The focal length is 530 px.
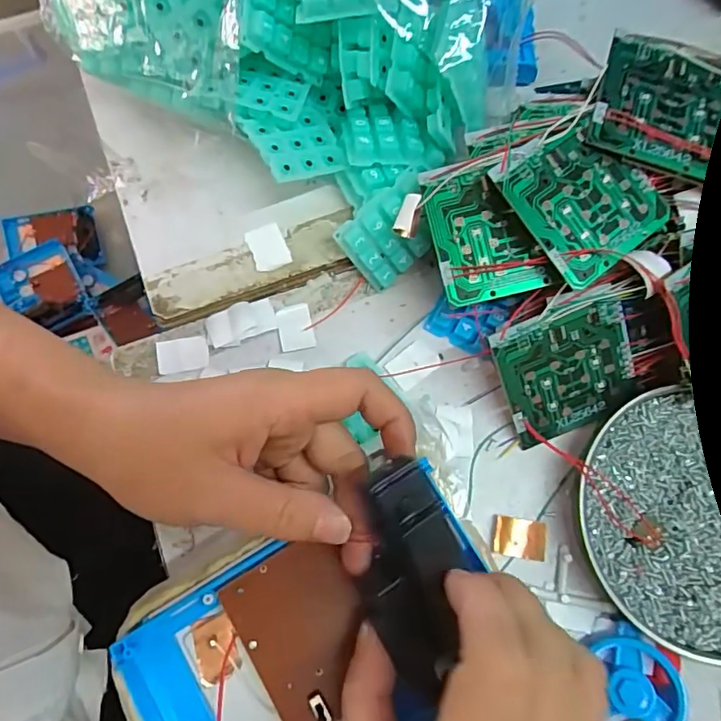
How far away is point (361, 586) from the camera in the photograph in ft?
0.792

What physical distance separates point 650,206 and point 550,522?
17.5 cm

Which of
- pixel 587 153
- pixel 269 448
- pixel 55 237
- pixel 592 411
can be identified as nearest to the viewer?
pixel 269 448

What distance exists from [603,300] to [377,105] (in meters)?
0.172

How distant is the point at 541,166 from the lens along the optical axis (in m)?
0.262

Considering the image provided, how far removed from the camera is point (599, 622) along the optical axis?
27.8 centimetres

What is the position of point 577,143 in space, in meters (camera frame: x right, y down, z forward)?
(0.110, -0.110, 0.267)

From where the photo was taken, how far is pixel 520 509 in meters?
0.294

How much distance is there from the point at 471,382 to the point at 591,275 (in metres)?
0.089

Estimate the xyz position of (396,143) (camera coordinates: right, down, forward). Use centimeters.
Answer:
(2.0, -12.2, 29.8)

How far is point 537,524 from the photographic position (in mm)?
289

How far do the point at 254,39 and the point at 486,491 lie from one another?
0.883ft

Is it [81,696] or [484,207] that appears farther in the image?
[81,696]

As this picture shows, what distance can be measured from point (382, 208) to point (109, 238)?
0.976 meters

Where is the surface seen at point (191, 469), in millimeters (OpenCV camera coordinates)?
(-64, 41, 199)

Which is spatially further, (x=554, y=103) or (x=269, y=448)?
(x=554, y=103)

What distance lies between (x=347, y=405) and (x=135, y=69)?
22.7cm

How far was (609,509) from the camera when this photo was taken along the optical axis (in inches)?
11.17

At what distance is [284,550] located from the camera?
24.6cm

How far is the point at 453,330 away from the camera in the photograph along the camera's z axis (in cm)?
31.0

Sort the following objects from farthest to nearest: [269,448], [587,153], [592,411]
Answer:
[592,411] → [587,153] → [269,448]

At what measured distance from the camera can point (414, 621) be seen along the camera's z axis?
7.82 inches

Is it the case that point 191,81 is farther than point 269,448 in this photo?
Yes
